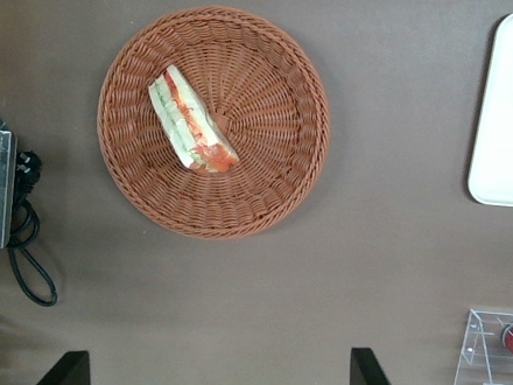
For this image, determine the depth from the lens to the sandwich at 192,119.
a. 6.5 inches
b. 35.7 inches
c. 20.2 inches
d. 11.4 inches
c. 20.2 inches
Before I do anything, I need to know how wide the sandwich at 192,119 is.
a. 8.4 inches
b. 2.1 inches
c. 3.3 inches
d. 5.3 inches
b. 2.1 inches
